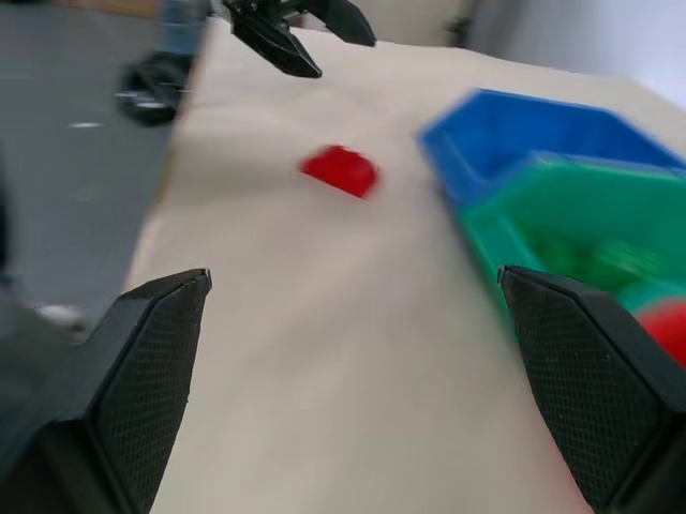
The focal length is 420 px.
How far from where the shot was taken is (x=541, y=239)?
0.927 feet

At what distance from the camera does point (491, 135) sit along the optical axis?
14.66 inches

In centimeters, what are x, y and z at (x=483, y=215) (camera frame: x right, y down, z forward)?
(9.5, -2.6, 27.5)

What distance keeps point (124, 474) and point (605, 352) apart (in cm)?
7.4

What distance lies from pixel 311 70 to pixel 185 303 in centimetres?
26.3

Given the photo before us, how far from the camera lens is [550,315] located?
3.19 inches

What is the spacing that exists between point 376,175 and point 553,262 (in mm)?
150

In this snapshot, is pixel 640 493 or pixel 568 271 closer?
pixel 640 493

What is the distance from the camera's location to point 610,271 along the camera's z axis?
24.7 cm

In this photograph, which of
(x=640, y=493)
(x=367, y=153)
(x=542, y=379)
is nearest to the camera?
(x=640, y=493)

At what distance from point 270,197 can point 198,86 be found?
0.205 m

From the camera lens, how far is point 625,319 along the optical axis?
0.070m

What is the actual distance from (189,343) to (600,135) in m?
0.417

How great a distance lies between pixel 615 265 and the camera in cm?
24.5

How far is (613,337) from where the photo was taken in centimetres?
6.6

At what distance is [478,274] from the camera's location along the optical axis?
11.13 inches

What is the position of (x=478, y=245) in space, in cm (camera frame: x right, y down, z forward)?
(9.1, -0.6, 27.2)

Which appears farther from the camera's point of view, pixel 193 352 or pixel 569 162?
pixel 569 162

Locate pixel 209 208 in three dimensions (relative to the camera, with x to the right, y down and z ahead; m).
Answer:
(-0.088, -0.032, 0.291)

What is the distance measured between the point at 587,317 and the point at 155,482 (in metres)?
0.077

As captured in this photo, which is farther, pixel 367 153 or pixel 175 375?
pixel 367 153

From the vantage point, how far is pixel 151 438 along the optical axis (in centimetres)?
6.8

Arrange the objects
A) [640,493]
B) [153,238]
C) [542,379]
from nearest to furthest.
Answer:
1. [640,493]
2. [542,379]
3. [153,238]
